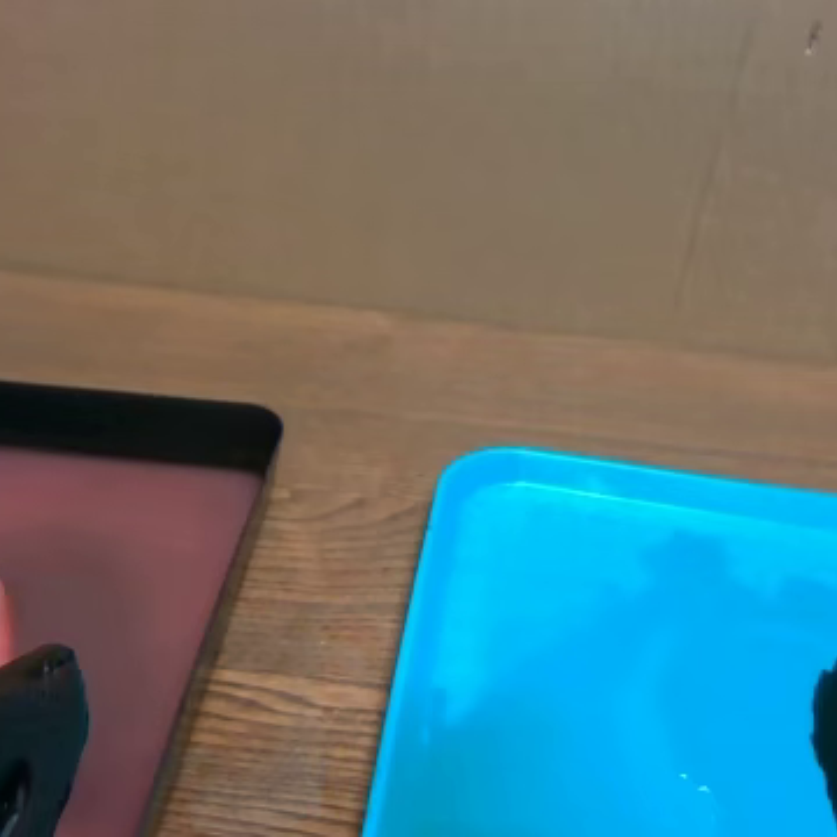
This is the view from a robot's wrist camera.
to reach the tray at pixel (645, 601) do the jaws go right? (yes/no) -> Yes.
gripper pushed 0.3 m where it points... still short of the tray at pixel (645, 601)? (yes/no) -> No.
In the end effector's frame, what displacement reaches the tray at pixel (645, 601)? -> Right: 0.088 m; down: 0.157 m; forward: 0.207 m.
